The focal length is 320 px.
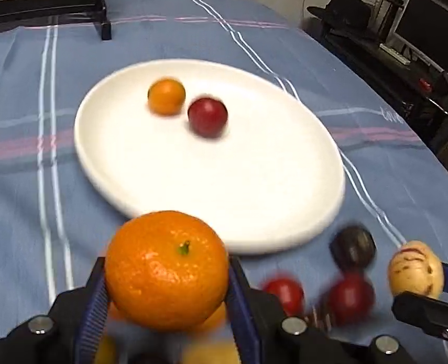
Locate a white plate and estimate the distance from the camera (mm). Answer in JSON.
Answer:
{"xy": [218, 195], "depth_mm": 276}

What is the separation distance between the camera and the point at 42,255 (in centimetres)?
18.7

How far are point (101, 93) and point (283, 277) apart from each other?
9.24 inches

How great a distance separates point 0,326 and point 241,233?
18.9 centimetres

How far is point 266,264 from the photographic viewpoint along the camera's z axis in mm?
241

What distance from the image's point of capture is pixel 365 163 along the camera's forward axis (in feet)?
1.20

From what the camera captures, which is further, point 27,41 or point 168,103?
point 27,41

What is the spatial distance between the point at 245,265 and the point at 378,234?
154 mm

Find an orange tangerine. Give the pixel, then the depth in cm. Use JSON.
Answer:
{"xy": [166, 269], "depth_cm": 9.6}

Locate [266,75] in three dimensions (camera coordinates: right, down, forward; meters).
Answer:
(0.065, -0.151, 0.445)

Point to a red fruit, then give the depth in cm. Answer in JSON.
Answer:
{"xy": [207, 115], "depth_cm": 30.1}

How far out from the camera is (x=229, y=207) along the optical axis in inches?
10.58

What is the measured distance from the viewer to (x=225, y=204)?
27.1cm

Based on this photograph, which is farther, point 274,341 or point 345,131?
point 345,131

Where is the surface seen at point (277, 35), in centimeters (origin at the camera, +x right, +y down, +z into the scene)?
(11.1, -27.7, 57.0)

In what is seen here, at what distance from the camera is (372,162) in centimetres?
37.0

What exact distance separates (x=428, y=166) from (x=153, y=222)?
458mm

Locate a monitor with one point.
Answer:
[438, 27]

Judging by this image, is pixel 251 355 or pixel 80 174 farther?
pixel 80 174

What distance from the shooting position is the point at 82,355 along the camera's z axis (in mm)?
65

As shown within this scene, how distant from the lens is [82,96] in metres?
0.33
